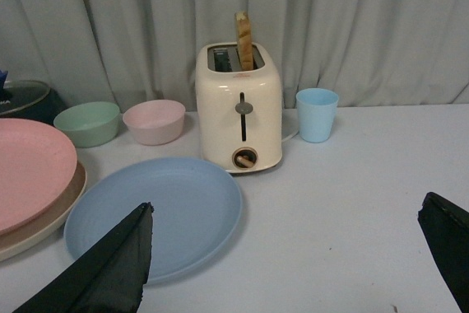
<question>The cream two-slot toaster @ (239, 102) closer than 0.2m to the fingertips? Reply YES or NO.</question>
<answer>NO</answer>
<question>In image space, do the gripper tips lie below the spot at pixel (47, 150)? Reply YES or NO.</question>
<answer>YES</answer>
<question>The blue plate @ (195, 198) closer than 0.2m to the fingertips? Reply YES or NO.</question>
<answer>NO</answer>
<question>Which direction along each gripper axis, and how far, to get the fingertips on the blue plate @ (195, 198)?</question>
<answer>left 0.084m; down 0.256m; forward 0.289m</answer>
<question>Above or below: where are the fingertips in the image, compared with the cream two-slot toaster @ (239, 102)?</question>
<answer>below</answer>
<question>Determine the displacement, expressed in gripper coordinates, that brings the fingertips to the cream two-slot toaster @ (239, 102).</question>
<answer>left 0.019m; down 0.127m; forward 0.344m</answer>
